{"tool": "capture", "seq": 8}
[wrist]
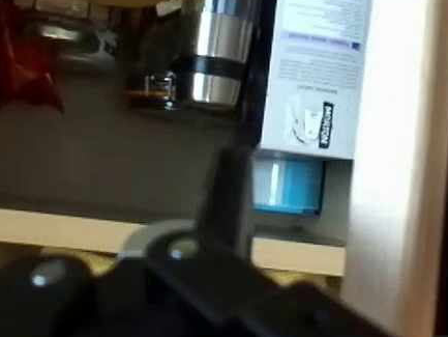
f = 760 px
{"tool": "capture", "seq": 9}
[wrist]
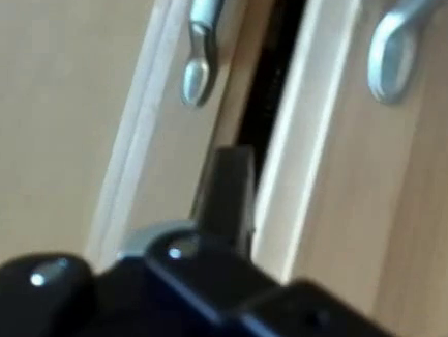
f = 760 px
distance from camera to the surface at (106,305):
11.6cm
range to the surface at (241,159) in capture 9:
15.0cm
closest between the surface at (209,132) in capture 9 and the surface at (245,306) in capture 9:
the surface at (245,306) in capture 9
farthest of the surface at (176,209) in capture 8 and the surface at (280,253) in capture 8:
the surface at (176,209) in capture 8
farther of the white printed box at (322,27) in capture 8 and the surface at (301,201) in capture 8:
the surface at (301,201) in capture 8
